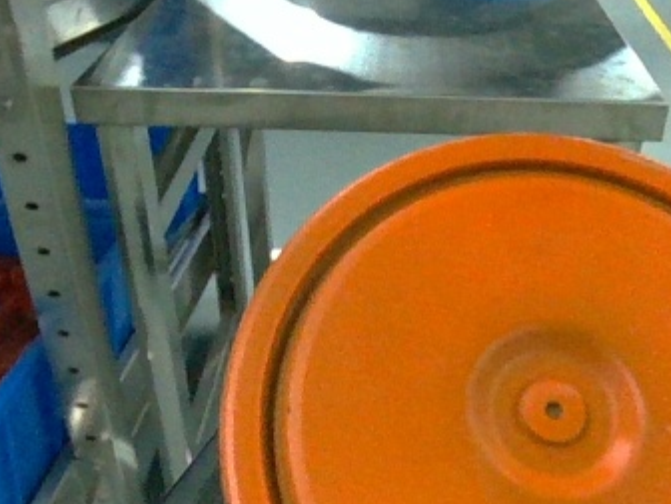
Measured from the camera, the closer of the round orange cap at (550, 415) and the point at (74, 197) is the round orange cap at (550, 415).
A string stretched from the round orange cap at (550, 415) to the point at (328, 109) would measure 27.1 in.
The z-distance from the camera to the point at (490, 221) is 2.6 in.
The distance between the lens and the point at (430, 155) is 2.6 in.
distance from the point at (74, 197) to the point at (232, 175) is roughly 25.8 in
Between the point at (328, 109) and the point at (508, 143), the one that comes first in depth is the point at (508, 143).
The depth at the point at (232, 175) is 55.5 in.
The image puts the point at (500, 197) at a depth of 2.6 in.
